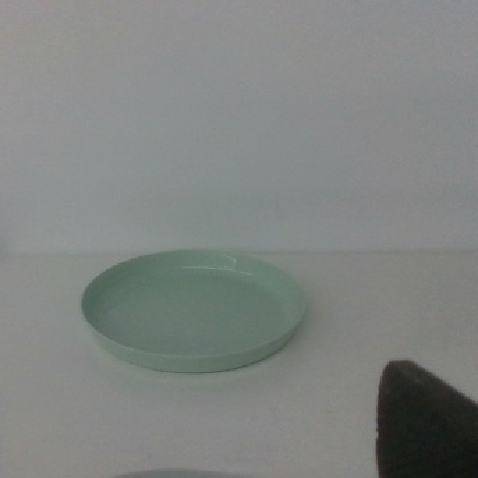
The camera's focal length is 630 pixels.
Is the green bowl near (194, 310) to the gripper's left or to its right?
right

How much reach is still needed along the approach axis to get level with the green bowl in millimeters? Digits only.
382

